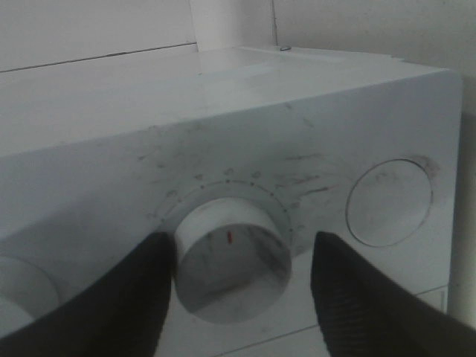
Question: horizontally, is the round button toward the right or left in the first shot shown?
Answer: right

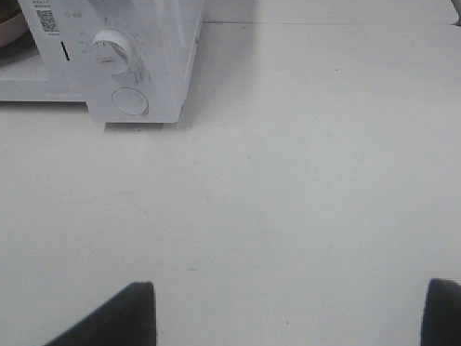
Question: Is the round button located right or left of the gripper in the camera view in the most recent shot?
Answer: left

